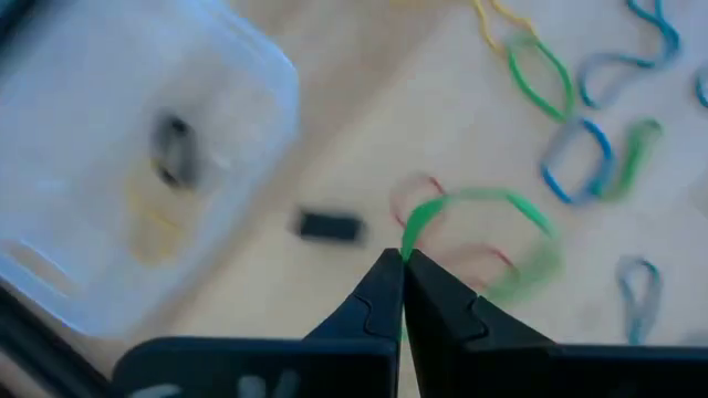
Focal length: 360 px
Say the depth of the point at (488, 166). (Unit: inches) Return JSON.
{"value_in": 11.2}
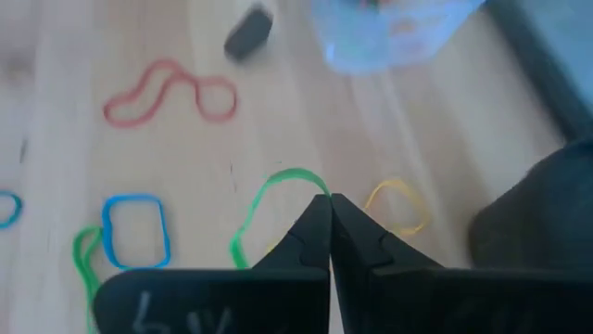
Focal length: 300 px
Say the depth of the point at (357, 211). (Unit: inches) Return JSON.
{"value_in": 3.6}
